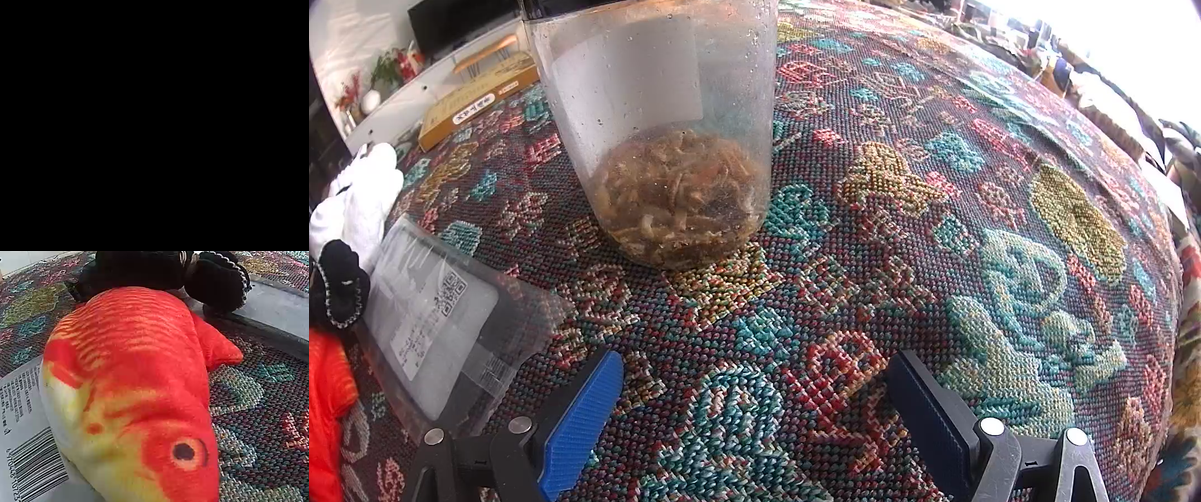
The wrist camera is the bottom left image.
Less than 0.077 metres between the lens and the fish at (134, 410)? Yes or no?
No.
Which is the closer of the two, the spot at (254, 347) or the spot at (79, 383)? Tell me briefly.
The spot at (79, 383), by the look of it.
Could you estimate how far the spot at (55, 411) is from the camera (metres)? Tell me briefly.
0.113 metres, roughly.
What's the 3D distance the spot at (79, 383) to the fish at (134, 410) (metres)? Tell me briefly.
Straight line: 0.031 metres.
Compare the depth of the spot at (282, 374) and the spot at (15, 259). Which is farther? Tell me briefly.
the spot at (15, 259)
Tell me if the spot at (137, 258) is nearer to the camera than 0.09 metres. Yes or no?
No.
